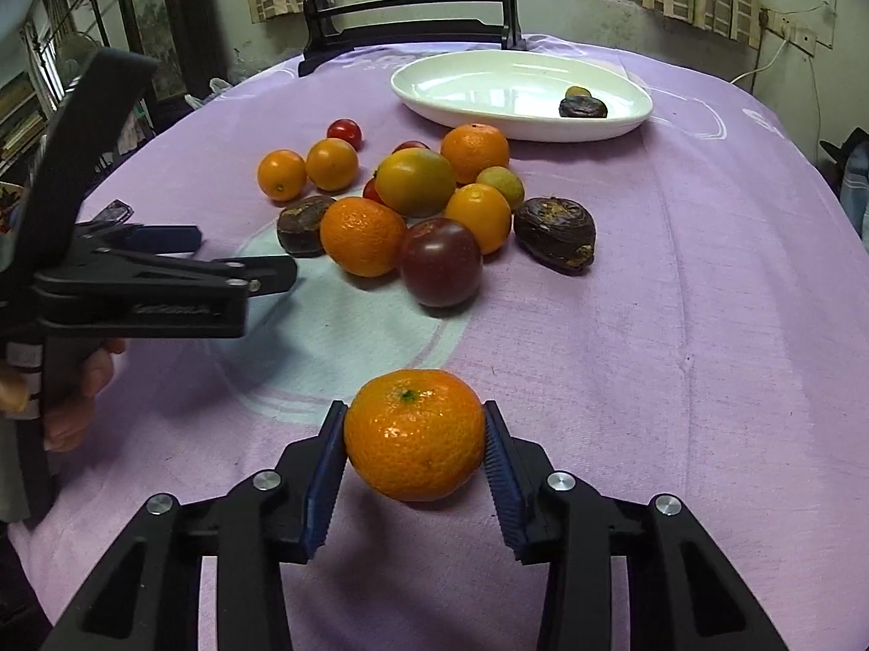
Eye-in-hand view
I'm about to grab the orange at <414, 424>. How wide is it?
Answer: That'd be about 1.6 inches.
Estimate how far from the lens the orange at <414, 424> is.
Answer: About 3.8 inches from the camera.
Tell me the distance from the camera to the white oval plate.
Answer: About 13.2 inches.
